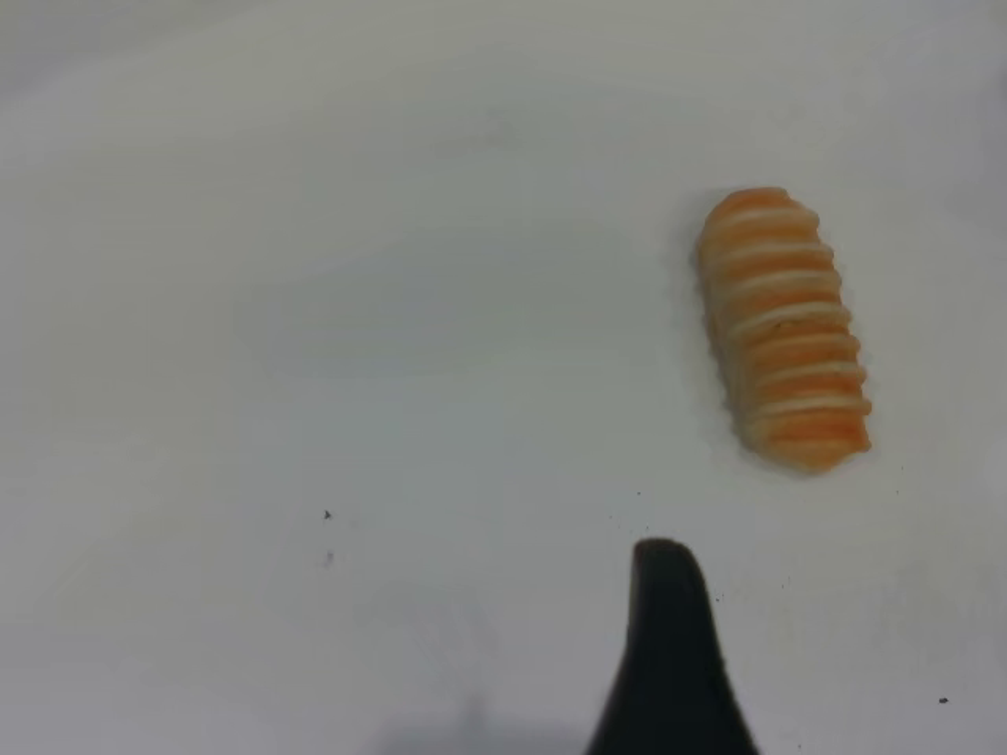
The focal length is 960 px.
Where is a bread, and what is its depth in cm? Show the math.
Pixel: (782, 349)
Opposite edges: (742, 191), (820, 473)
Span in the image = √((820 - 742)² + (473 - 191)²) = 293 px
Real span ≈ 14.8 cm
Depth = focal length · real span / span in the image = 960 · 14.8 / 293 = 48.5 cm
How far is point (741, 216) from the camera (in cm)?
48.4
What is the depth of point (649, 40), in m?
0.56
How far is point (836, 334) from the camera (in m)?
0.46
